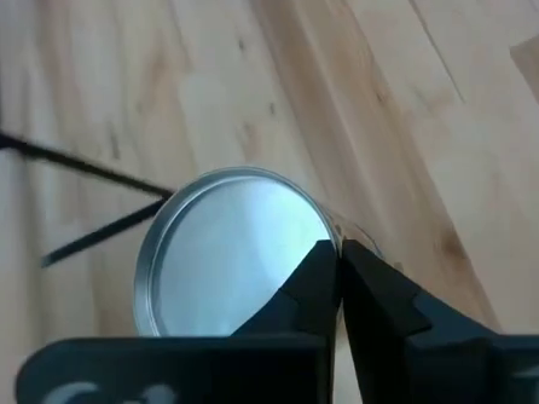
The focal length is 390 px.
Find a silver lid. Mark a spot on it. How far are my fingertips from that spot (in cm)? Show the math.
Where the fingertips would meet: at (337, 259), depth ≈ 11.0 cm
Silver lid: at (239, 226), depth ≈ 12.1 cm
Forward = object depth − fingertip depth = 12.1 − 11.0 = 1.1 cm
Right of the fingertips ≈ -2.9 cm
Down from the fingertips ≈ -0.8 cm
Distance = √(forward² + right² + down²) = √(1.1² + (-2.9)² + (-0.8)²) = 3.2 cm
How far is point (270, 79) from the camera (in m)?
0.34
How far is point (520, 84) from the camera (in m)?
0.28
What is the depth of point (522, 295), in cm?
24.8
